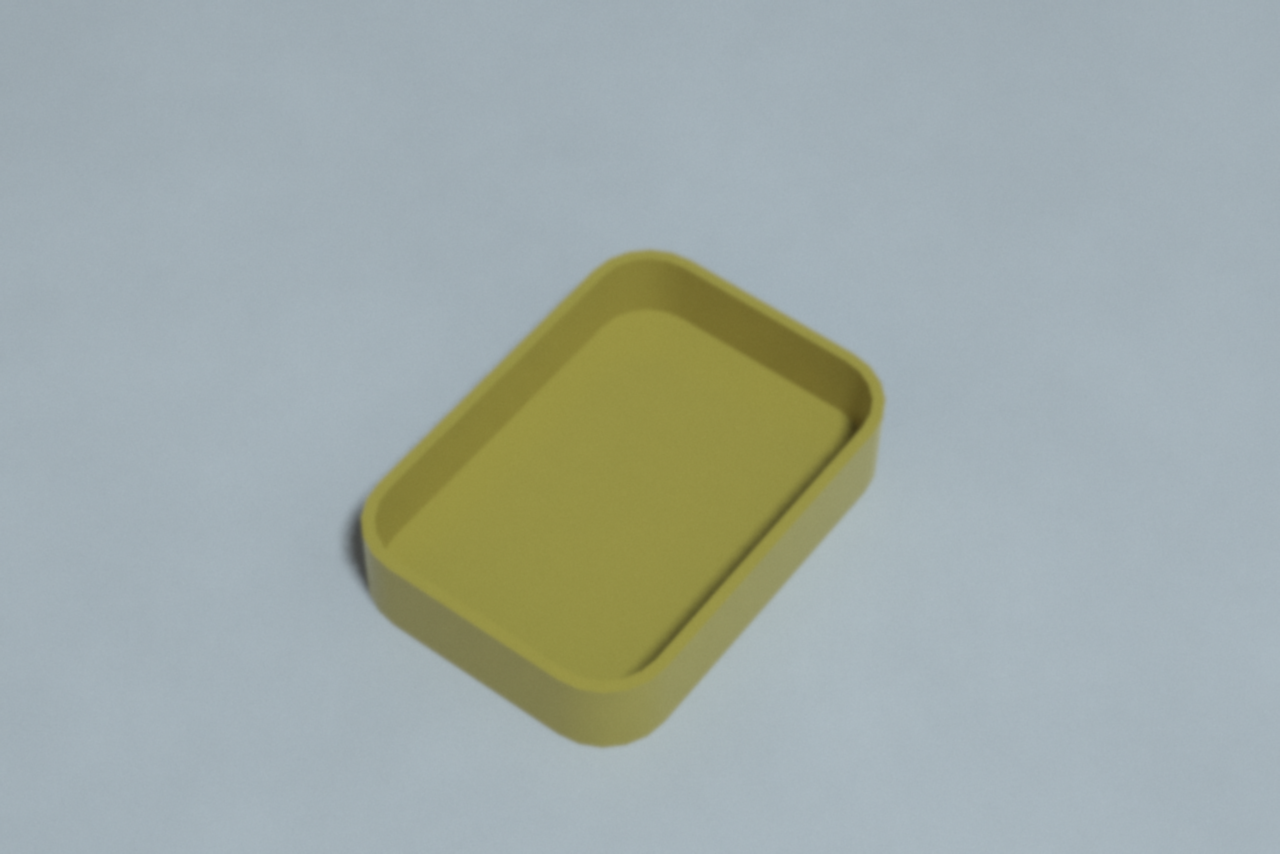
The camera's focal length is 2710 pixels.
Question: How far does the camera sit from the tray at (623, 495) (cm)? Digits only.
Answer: 50.4

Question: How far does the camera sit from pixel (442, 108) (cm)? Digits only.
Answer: 56.8

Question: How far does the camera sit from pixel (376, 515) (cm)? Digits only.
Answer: 48.2

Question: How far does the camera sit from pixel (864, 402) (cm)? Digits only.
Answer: 50.7

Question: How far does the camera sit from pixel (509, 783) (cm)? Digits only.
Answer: 47.0

